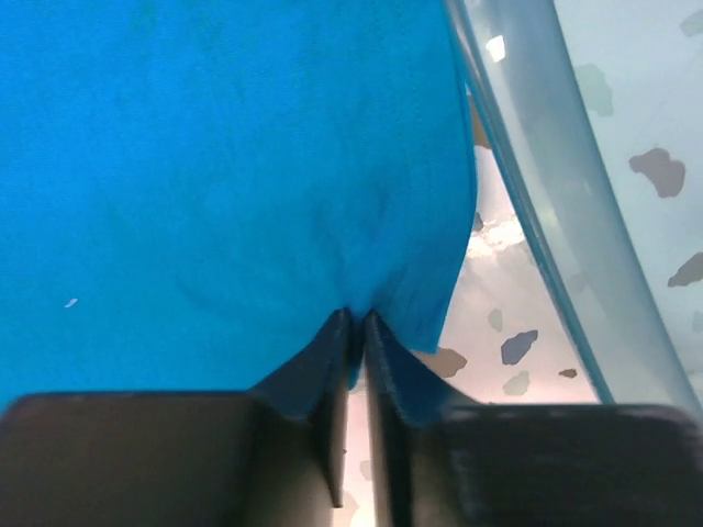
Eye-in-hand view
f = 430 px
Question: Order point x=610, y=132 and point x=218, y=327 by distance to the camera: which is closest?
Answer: point x=610, y=132

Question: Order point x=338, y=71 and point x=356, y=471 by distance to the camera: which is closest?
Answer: point x=338, y=71

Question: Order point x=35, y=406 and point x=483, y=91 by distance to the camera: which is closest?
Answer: point x=35, y=406

